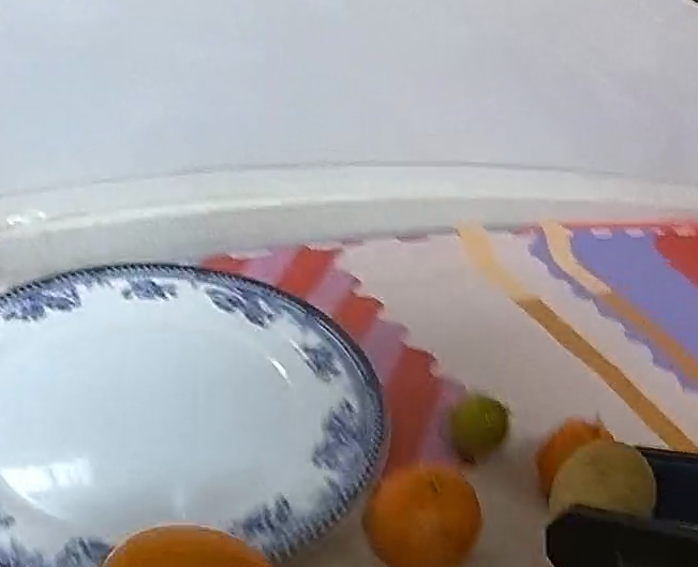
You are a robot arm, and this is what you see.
I need to know which of point (335, 250) and point (330, 357) is farther from the camera.
Probably point (335, 250).
the camera and point (44, 133) more than 20 centimeters apart? Answer yes or no.
yes
What distance is point (404, 562) from the camera at?
About 21.3 centimeters.
Guess how far point (637, 367) is from the lens.
Estimated at 38.9 centimeters.
